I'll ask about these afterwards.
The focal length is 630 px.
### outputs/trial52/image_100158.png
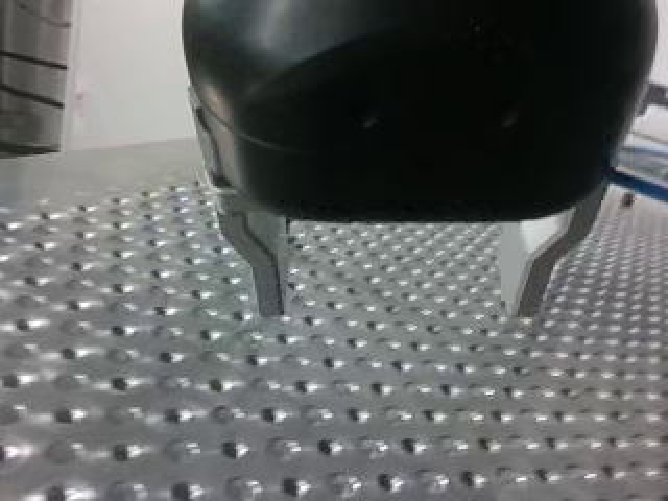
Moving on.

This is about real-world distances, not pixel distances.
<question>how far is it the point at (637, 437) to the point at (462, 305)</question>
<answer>The point at (637, 437) and the point at (462, 305) are 95 millimeters apart.</answer>
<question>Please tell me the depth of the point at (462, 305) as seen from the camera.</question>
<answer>Looking through the camera, the point at (462, 305) is about 301 millimeters away.</answer>
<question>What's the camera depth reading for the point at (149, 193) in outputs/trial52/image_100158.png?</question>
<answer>The point at (149, 193) in outputs/trial52/image_100158.png lies at roughly 327 millimeters from the camera.</answer>
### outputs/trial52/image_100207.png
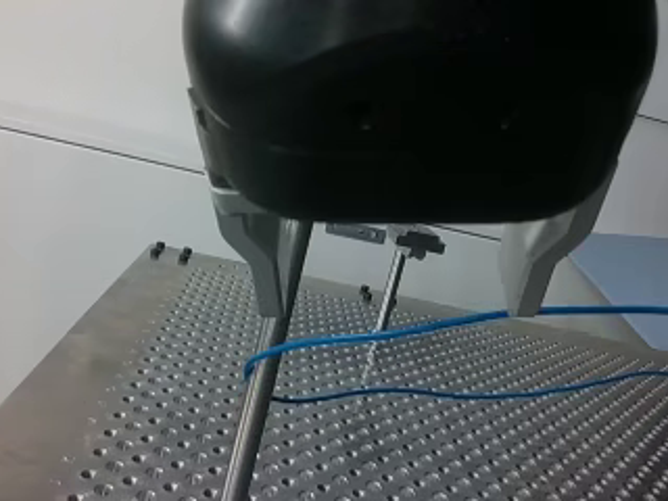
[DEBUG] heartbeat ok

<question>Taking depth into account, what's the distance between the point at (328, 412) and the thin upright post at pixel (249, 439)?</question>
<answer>The distance of the point at (328, 412) from the thin upright post at pixel (249, 439) is about 168 millimeters.</answer>
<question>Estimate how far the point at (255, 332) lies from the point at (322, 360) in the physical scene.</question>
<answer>The Euclidean distance from the point at (322, 360) to the point at (255, 332) measures 65 millimeters.</answer>
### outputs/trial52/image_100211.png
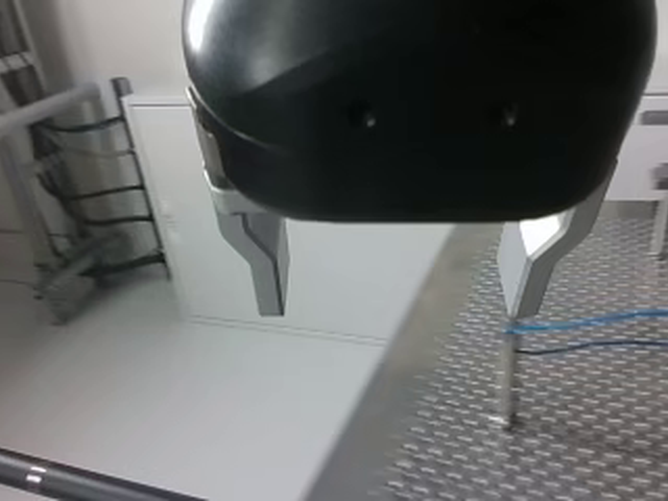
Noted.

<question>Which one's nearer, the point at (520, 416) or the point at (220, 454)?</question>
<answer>Of the point at (520, 416) and the point at (220, 454), the shallower in depth is the point at (520, 416).</answer>
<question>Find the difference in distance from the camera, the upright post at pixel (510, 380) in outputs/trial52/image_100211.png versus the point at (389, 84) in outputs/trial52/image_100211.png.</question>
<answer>The front-to-back separation from the point at (389, 84) in outputs/trial52/image_100211.png back to the upright post at pixel (510, 380) in outputs/trial52/image_100211.png is 412 millimeters.</answer>
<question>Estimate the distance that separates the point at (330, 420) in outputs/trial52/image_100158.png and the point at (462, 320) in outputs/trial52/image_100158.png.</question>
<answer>The direct distance between the point at (330, 420) in outputs/trial52/image_100158.png and the point at (462, 320) in outputs/trial52/image_100158.png works out to 110 millimeters.</answer>
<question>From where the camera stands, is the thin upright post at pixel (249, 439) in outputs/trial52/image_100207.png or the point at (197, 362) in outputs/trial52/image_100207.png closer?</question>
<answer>Depth-wise, of the thin upright post at pixel (249, 439) in outputs/trial52/image_100207.png and the point at (197, 362) in outputs/trial52/image_100207.png, the nearer is the thin upright post at pixel (249, 439) in outputs/trial52/image_100207.png.</answer>
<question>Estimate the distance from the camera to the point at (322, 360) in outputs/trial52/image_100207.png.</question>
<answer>The photo places the point at (322, 360) in outputs/trial52/image_100207.png at a depth of 521 millimeters.</answer>
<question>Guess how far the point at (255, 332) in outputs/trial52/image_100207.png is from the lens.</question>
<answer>The camera sees the point at (255, 332) in outputs/trial52/image_100207.png at a depth of 544 millimeters.</answer>
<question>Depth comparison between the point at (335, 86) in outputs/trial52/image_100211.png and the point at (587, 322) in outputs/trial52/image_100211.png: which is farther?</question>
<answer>When the point at (335, 86) in outputs/trial52/image_100211.png and the point at (587, 322) in outputs/trial52/image_100211.png are compared by camera distance, the farther is the point at (587, 322) in outputs/trial52/image_100211.png.</answer>
